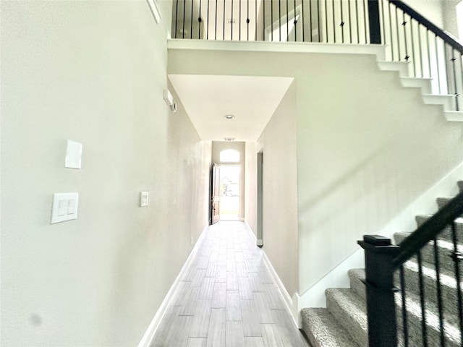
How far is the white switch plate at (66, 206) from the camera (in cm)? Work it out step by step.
Endpoints: (64, 192), (64, 221)
True size: about 11.9 cm
Apparent size = 221 - 192 = 29 px
Focal length: about 210 px
Depth = focal length * true size / apparent size = 210 * 11.9 / 29 = 86.2 cm
